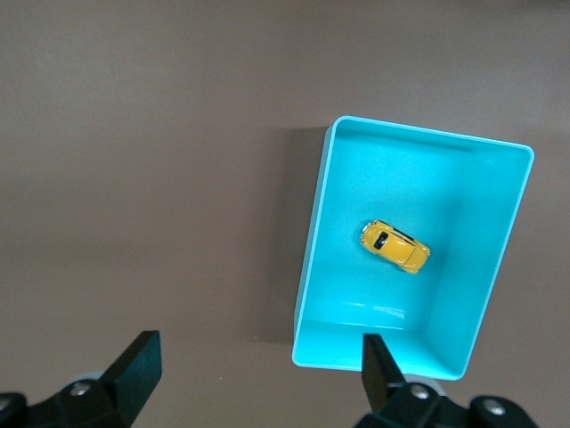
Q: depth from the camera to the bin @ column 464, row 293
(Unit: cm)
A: 46.9 cm
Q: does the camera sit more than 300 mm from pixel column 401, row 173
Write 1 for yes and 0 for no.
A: 1
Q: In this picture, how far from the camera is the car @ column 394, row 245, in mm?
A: 484 mm
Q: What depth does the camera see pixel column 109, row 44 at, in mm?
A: 437 mm
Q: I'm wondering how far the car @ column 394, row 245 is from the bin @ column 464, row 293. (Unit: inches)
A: 4.4 in
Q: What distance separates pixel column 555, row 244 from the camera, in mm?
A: 536 mm
